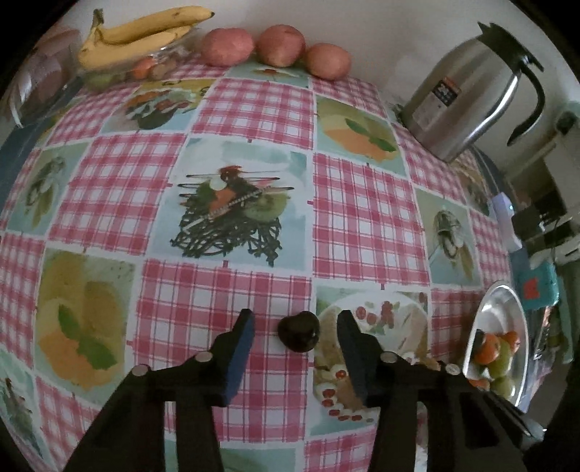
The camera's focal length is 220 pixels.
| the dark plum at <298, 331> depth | 12.8cm |
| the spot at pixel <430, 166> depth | 25.3cm |
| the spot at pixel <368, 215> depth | 19.0cm |
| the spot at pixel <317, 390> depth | 13.4cm |
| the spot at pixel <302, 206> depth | 17.6cm |
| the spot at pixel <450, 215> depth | 23.1cm |
